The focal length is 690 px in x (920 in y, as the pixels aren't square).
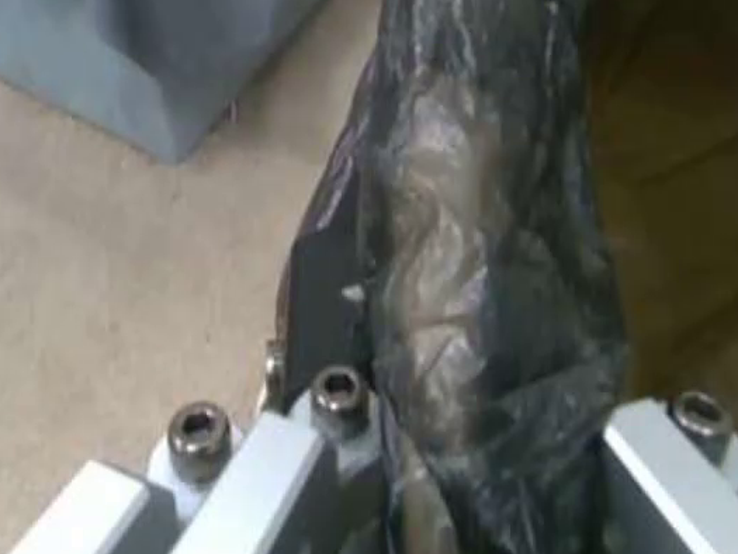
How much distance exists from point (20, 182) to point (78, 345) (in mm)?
197

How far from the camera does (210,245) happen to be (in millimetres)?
631

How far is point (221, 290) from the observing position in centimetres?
60.4

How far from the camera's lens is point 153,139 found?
2.224 ft

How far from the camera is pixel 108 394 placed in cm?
54.6

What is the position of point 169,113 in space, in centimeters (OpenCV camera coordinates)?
(-19.2, -11.9, 64.4)

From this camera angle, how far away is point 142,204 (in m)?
0.662

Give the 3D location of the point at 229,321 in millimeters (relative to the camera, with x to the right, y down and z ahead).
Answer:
(-120, 28, 585)

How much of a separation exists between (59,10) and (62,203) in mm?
142

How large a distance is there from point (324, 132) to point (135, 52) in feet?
0.722

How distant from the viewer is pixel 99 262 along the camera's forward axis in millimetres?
622

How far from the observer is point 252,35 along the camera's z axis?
22.79 inches

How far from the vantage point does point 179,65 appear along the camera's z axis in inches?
22.64

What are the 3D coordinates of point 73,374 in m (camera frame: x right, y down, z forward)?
(-0.246, 0.061, 0.556)

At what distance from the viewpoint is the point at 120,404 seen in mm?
541

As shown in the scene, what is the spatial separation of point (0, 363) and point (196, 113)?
252 millimetres
